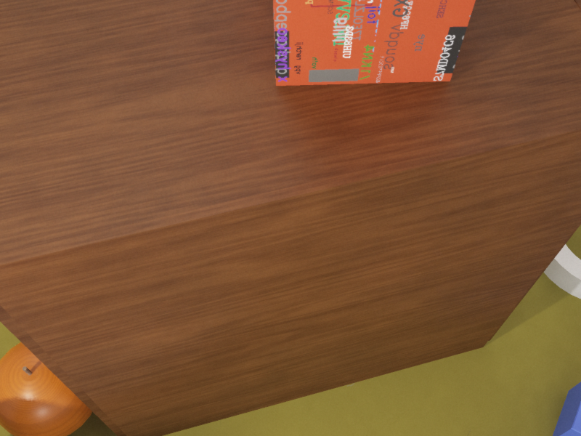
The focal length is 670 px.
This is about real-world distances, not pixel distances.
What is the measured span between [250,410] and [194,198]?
0.885 feet

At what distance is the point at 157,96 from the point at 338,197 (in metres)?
0.078

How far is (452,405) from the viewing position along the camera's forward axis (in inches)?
18.38

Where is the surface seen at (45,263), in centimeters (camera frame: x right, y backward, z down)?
(-8.2, -22.5, 1.5)

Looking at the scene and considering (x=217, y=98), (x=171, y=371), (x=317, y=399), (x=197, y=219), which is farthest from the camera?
(x=317, y=399)

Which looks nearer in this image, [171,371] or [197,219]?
[197,219]

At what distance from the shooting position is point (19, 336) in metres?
0.275

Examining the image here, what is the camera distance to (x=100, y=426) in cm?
45.8

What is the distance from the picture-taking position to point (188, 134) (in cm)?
24.5

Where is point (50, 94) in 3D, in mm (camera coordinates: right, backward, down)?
(-90, -253, -46)

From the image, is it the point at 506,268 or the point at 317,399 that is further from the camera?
the point at 317,399

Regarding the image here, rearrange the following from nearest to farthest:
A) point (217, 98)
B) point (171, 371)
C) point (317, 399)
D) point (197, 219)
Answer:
point (197, 219) → point (217, 98) → point (171, 371) → point (317, 399)

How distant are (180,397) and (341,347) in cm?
9.9

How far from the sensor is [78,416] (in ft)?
1.393

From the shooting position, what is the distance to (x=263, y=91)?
10.02 inches

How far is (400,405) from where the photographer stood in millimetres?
466

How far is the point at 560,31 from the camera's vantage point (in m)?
0.271

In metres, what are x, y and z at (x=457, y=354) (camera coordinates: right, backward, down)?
(0.120, -0.484, 0.098)

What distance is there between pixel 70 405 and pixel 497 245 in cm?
27.4

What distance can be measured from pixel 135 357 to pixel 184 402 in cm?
9.7

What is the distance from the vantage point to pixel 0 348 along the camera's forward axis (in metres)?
0.485

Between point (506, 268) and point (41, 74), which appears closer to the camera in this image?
point (41, 74)

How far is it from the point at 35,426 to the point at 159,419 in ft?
0.244
